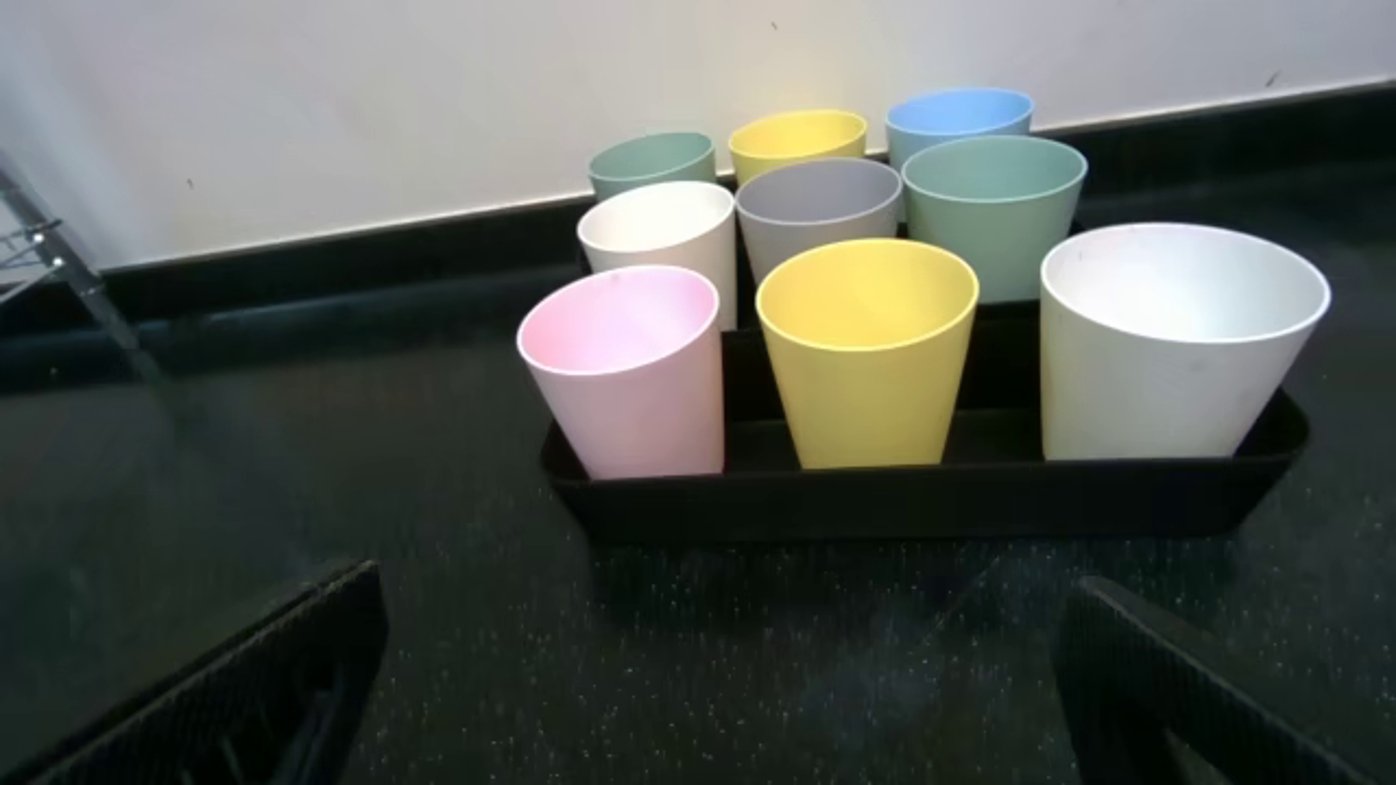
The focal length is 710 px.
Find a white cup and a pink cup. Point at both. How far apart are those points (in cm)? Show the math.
White cup: pixel (1185, 306), depth ≈ 24.8 cm
Pink cup: pixel (618, 336), depth ≈ 30.8 cm
Difference across the image ≈ 20.6 cm
Depth difference = 30.8 - 24.8 = 6.0 cm
Straight-line distance = sqrt(difference across the image^2 + depth difference^2) = sqrt(20.6^2 + 6.0^2) = 21.5 cm
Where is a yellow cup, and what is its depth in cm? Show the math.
Position in the image: (864, 306)
Edge pixels: (865, 241), (874, 465)
Size in the image = sqrt((874 - 865)^2 + (465 - 241)^2) = 224 px
Actual size ≈ 8.9 cm
Depth = focal length * actual size / size in the image = 710 * 8.9 / 224 = 28.2 cm
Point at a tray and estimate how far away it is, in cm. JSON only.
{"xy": [995, 493], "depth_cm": 24.8}
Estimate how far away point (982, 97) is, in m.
0.400
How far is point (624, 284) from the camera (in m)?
0.300
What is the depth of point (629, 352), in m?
0.311
